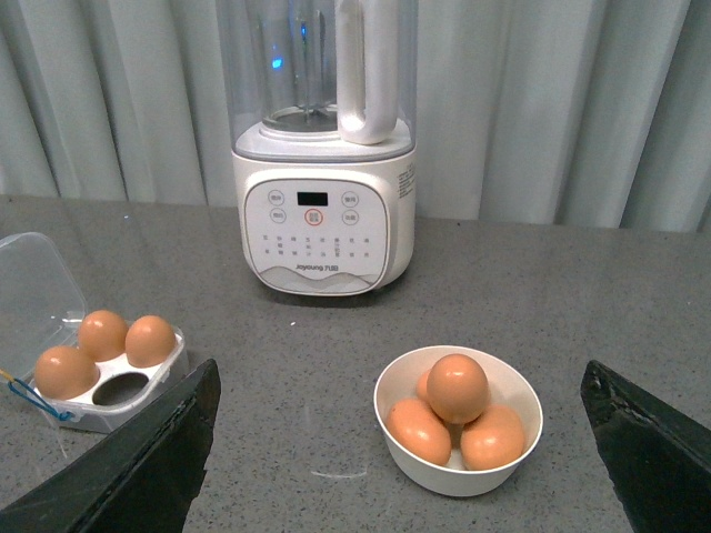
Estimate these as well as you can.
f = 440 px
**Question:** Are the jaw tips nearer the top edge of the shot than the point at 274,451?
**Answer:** Yes.

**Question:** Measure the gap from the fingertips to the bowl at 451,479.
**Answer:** Around 226 millimeters.

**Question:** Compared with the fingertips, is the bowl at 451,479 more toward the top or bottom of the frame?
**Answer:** Bottom.

